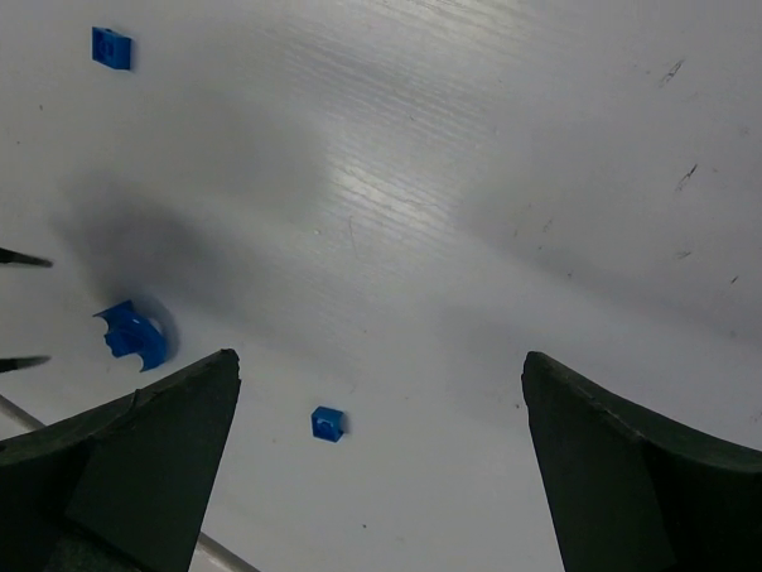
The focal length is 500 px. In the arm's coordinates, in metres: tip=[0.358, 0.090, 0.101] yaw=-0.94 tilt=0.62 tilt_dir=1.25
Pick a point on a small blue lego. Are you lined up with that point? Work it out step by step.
Small blue lego: pixel (131, 333)
Where the gripper would land if lowered vertically: (462, 273)
Gap right in the image ≈ -0.209 m
Gap up in the image ≈ -0.062 m
Image right, in the arm's axes = (cos(yaw), sin(yaw)) = (cos(-0.94), sin(-0.94)) = (0.590, -0.808)
Image up, in the arm's axes = (-sin(yaw), cos(yaw)) = (0.808, 0.590)
Move = gap right × image right + gap up × image up = -0.209 × (0.590, -0.808) + (-0.062) × (0.808, 0.590) = (-0.173, 0.132) m
New position = tip + move = (0.358, 0.090) + (-0.173, 0.132) = (0.185, 0.222) m
Distance to move = √((-0.173)² + 0.132²) = 0.218 m
Lined up (within 0.02 m)? 0.218 ≥ 0.02, so no
